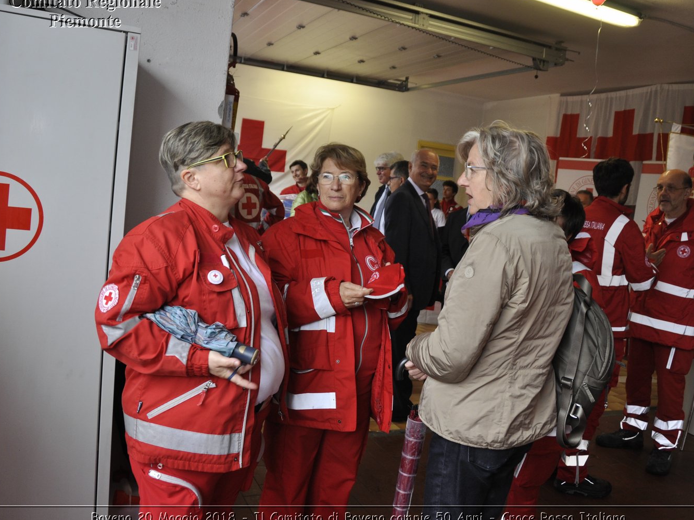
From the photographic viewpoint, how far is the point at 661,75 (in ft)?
23.0

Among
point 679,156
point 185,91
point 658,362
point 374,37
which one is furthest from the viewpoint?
point 374,37

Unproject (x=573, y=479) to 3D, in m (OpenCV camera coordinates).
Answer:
(1.18, 1.14, 3.09)

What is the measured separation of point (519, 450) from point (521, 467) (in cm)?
59

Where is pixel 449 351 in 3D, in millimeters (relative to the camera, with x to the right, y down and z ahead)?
(256, 228, 1487)

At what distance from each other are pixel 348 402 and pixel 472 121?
9.18 meters

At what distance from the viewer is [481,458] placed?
5.19 feet

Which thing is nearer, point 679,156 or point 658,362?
point 658,362

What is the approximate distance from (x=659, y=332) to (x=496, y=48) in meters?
4.18

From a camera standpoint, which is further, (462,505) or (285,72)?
(285,72)

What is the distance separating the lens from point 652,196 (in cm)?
720

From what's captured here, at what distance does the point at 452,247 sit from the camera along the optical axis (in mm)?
4192

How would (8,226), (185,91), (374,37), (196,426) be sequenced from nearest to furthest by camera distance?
(196,426) < (8,226) < (185,91) < (374,37)

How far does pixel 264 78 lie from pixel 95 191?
7349 mm

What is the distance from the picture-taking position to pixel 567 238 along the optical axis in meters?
2.35

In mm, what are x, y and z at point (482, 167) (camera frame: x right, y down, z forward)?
(366, -250, 1599)

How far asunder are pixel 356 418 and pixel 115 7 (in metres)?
1.69

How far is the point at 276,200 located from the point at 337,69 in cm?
601

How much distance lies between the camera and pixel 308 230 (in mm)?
2037

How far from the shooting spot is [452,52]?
23.5ft

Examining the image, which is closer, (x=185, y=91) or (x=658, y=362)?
(x=185, y=91)

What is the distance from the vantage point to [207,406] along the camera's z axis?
1.51m

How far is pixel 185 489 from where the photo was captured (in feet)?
5.06
